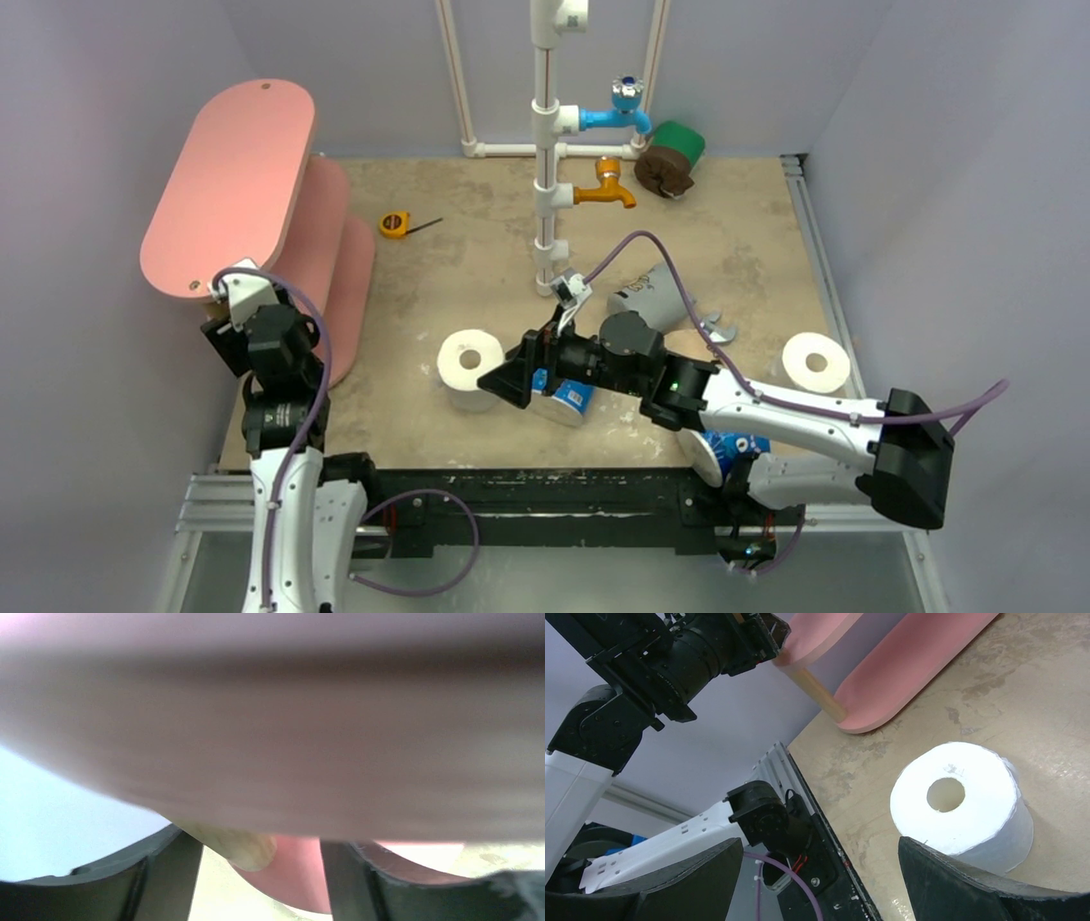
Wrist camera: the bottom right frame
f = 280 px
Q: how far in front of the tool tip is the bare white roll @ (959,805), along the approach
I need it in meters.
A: Around 0.075 meters forward.
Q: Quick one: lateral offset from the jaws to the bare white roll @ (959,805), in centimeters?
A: Should be 12.5 centimeters to the right.
